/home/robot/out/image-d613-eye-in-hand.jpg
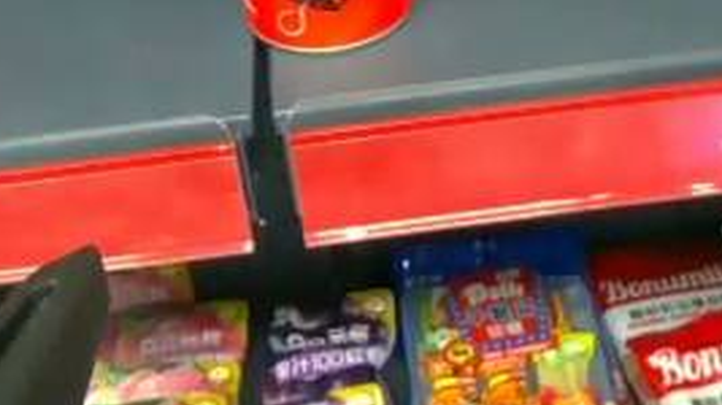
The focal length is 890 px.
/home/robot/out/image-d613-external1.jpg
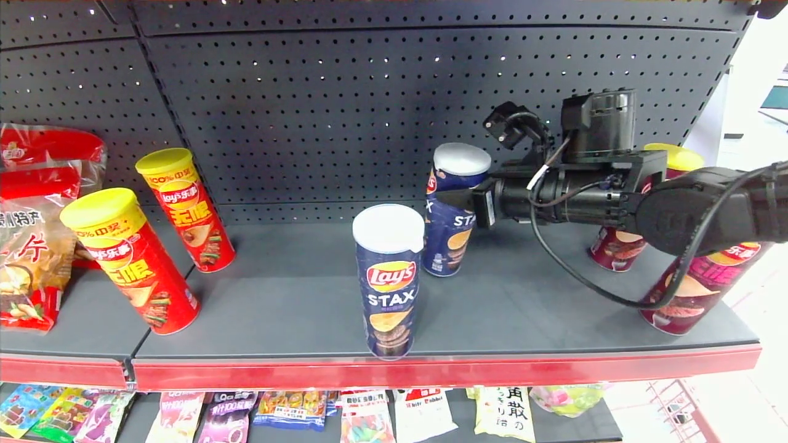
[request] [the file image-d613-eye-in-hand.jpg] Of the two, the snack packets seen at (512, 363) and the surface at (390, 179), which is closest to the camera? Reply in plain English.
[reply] The surface at (390, 179) sits closer.
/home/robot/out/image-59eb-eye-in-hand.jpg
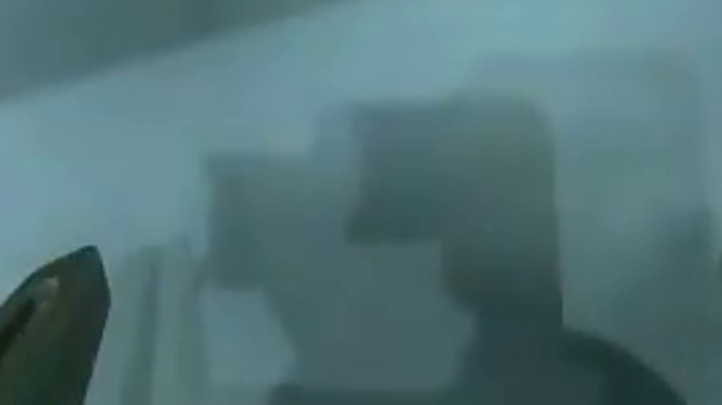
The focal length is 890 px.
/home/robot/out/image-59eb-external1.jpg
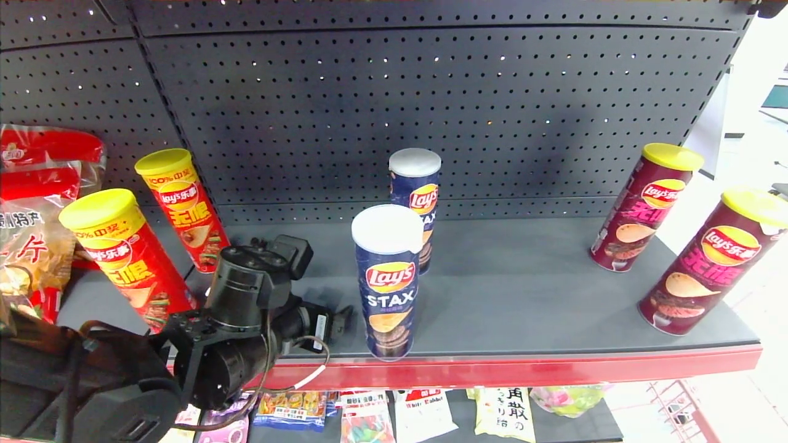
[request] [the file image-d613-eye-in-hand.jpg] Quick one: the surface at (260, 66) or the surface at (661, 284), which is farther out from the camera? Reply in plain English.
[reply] the surface at (661, 284)
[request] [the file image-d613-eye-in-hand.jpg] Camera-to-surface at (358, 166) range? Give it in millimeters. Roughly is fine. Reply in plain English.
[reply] 307 millimeters, roughly.
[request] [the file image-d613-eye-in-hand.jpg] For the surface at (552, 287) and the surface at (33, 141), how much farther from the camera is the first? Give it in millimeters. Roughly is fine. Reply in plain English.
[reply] By about 409 millimeters.
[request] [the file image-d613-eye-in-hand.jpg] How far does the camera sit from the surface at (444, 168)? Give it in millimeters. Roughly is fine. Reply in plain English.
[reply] It's about 308 millimeters away.
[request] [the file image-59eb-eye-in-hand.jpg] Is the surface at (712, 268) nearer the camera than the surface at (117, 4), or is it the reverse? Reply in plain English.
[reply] Should be the surface at (712, 268).
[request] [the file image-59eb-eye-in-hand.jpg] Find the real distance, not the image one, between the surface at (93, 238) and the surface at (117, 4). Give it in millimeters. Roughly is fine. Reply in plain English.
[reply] Around 51 millimeters, point to point.
